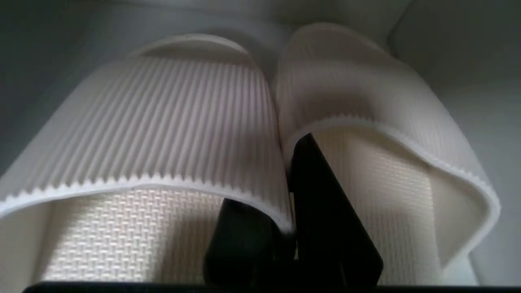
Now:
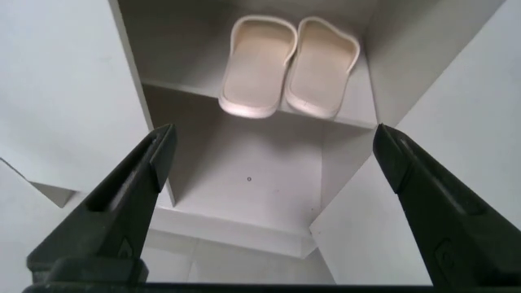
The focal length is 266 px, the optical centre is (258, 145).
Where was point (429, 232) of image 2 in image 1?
on the gripper
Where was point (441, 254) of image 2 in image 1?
on the gripper
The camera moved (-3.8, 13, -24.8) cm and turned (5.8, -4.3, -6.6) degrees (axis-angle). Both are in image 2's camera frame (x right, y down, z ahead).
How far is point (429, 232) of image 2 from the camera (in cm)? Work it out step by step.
Match in image 1: it moves with the camera, so can't triangulate
Estimated depth ~ 8.9 cm
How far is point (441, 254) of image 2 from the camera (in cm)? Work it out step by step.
Match in image 1: it moves with the camera, so can't triangulate
Estimated depth ~ 8.2 cm
